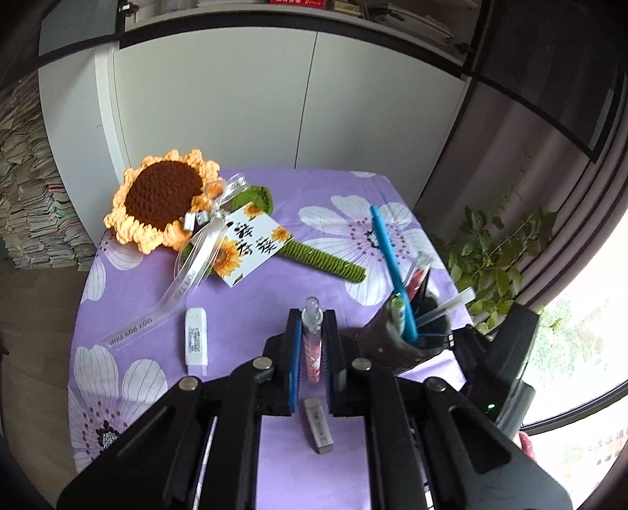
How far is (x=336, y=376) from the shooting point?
75 millimetres

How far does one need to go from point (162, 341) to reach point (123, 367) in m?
0.065

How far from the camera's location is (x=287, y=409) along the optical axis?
0.067 metres

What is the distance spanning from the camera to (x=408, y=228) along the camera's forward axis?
42.4 centimetres

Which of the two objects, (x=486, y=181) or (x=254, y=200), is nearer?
(x=254, y=200)

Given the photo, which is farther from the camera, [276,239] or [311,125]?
[311,125]

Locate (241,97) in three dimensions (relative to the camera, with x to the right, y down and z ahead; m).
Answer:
(-0.185, -0.402, 0.492)

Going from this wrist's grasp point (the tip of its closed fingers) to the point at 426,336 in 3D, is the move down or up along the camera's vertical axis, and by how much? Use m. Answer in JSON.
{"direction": "down", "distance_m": 0.037}

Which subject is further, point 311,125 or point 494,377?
point 311,125

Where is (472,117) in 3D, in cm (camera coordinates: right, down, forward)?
(56.2, -49.9, 61.6)

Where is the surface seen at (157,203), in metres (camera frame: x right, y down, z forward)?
(-0.217, -0.074, 0.276)

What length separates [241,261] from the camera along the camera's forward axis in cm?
28.5

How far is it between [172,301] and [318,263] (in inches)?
7.57

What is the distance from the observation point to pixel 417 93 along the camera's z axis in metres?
0.564

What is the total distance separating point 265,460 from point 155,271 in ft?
0.891

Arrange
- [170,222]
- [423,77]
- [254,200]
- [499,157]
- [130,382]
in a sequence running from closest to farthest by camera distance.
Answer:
[130,382] < [170,222] < [254,200] < [423,77] < [499,157]

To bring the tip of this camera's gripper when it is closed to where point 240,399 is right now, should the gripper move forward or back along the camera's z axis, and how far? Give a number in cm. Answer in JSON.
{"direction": "back", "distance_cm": 7.1}

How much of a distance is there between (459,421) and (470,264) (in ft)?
2.075

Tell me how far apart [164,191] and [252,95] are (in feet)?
1.266

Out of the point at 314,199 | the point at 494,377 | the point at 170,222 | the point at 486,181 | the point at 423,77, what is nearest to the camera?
the point at 494,377

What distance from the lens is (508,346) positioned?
0.343 ft

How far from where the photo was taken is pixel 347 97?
55.6 centimetres

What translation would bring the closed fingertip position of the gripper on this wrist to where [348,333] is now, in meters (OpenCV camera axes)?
(0.040, 0.057, 0.146)

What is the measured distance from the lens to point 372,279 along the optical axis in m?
0.337

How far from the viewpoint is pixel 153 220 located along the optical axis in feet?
0.914

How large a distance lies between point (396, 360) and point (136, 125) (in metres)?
0.754

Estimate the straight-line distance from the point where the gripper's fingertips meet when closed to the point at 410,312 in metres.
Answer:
0.101
